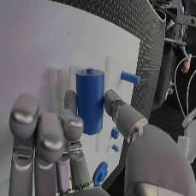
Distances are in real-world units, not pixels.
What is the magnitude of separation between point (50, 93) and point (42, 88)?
13 millimetres

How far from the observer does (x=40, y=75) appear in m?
0.12

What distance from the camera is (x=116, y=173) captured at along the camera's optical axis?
45.7 centimetres

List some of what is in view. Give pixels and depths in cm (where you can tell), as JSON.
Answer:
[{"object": "blue cylinder", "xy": [88, 98]}, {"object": "board", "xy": [1, 45], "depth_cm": 8.2}]

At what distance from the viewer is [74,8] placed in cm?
13.6

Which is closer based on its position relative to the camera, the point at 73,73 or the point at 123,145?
the point at 73,73

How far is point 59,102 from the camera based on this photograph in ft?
0.49

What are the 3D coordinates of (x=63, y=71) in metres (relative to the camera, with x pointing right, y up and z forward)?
(-0.045, 0.028, 0.144)

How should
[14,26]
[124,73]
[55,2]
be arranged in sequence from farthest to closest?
[124,73]
[55,2]
[14,26]

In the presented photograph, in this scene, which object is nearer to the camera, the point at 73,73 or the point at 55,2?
the point at 55,2

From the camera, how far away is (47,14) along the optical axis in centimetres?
11.1

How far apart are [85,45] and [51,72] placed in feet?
0.20

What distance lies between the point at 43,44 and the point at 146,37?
348mm

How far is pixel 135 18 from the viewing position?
27.2cm

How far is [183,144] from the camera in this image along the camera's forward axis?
0.24 m

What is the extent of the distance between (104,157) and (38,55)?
0.901 ft

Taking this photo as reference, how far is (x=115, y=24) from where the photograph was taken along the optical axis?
0.21 meters

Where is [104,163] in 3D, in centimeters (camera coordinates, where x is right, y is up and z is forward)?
(2.1, -15.0, 30.2)
